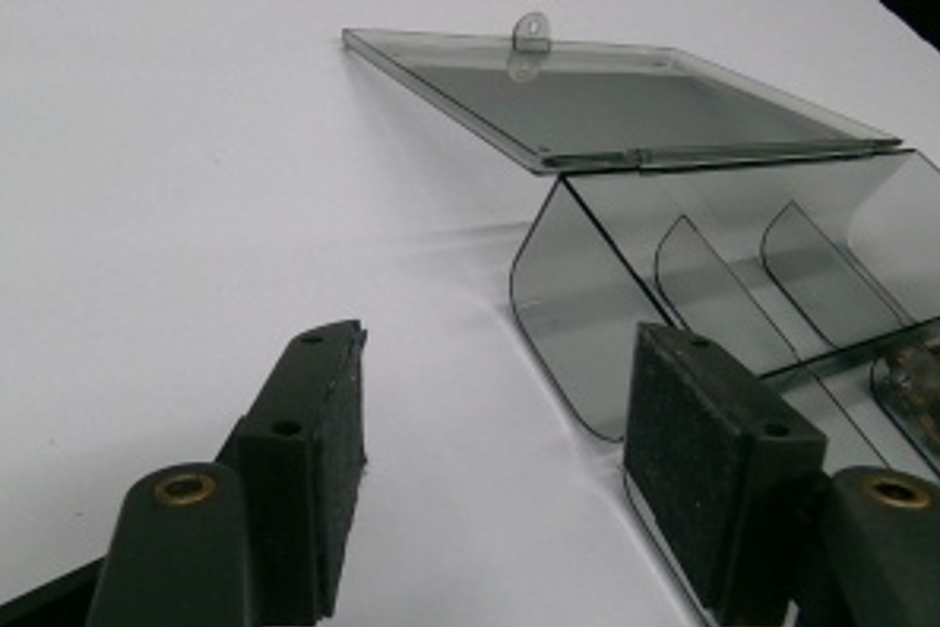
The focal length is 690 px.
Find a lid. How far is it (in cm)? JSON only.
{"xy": [631, 121], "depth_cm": 21.8}
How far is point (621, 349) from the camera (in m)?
0.165
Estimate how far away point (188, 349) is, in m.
0.161
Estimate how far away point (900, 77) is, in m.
0.454
